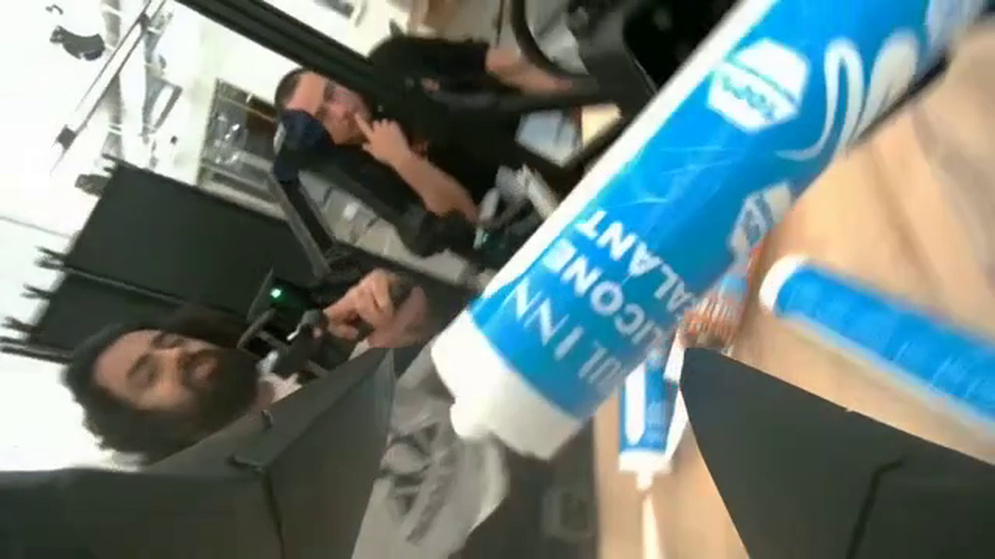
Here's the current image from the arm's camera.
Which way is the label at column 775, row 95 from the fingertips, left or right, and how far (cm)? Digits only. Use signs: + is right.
5.5
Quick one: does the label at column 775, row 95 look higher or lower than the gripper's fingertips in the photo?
Higher
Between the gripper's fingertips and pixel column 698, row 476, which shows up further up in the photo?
The gripper's fingertips
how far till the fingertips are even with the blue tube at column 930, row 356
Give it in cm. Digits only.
16.4
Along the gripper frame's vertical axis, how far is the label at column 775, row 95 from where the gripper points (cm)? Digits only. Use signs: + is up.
5.6
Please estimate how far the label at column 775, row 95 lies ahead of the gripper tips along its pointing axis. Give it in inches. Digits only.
1.1
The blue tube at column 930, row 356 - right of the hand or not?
Yes
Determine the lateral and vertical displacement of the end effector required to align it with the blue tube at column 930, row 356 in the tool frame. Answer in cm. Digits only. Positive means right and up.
(24.6, -8.8)
